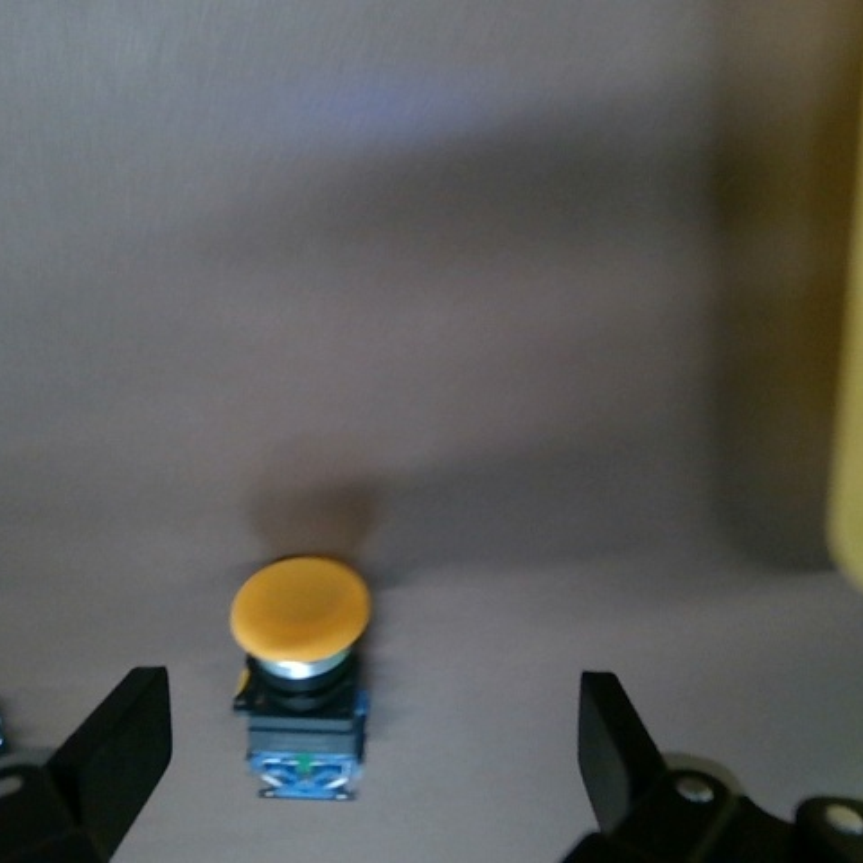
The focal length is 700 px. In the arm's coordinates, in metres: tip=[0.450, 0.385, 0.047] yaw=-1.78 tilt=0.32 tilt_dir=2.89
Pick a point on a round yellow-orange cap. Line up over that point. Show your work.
Round yellow-orange cap: at (302, 610)
Spot straight below the gripper: (393, 553)
Offset right in the image ~ -0.026 m
Offset up in the image ~ -0.004 m
Image right, in the arm's axes = (cos(yaw), sin(yaw)) = (cos(-1.78), sin(-1.78)) = (-0.208, -0.978)
Image up, in the arm's axes = (-sin(yaw), cos(yaw)) = (0.978, -0.208)
Move = offset right * image right + offset up * image up = -0.026 * (-0.208, -0.978) + (-0.004) * (0.978, -0.208) = (0.001, 0.026) m
Goal = tip + move = (0.450, 0.385) + (0.001, 0.026) = (0.451, 0.411) m
Length of the move = sqrt(0.001**2 + 0.026**2) = 0.026 m
Lined up before moving (within 0.02 m)? 0.026 >= 0.02, so no
